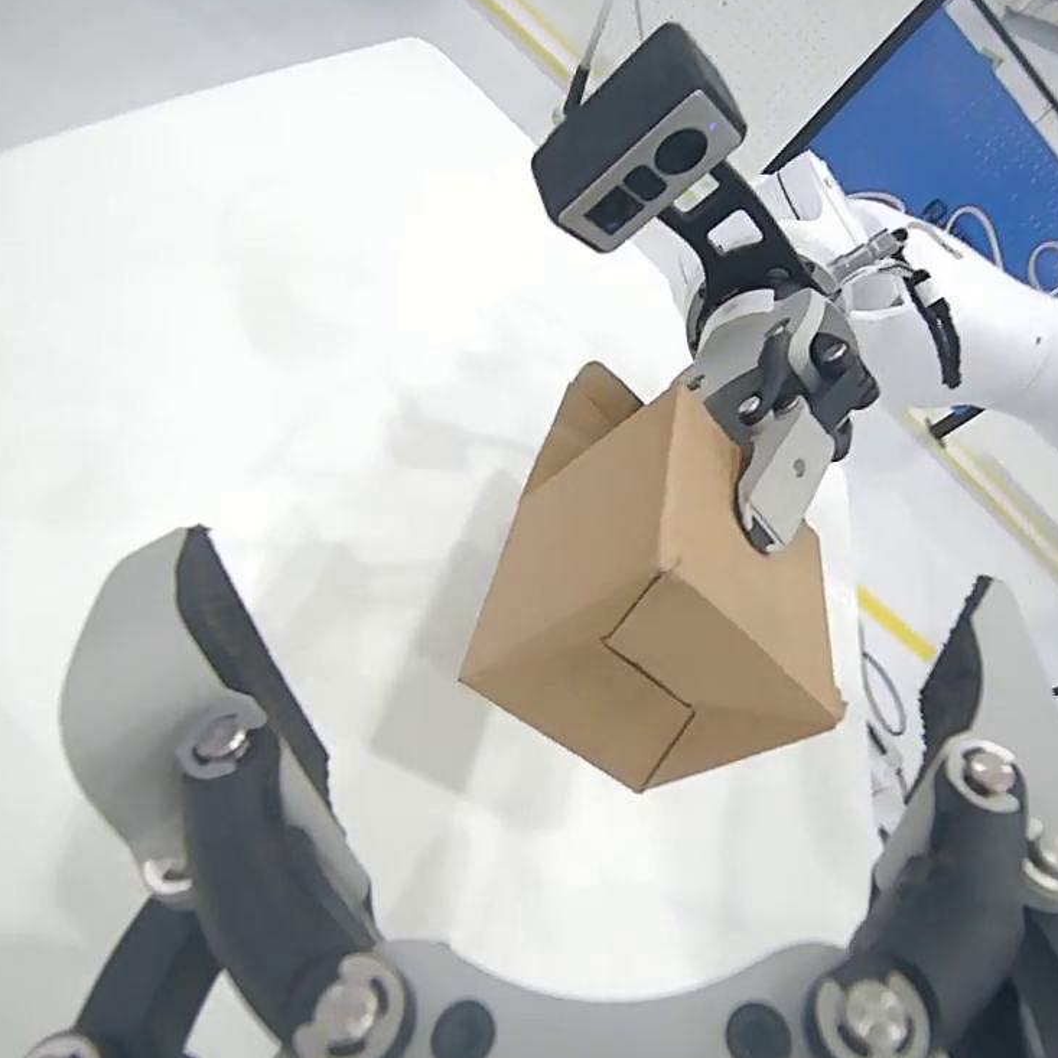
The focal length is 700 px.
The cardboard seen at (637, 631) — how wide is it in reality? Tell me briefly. 102 mm, roughly.
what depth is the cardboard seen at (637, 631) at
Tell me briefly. It's roughly 173 mm from the lens.
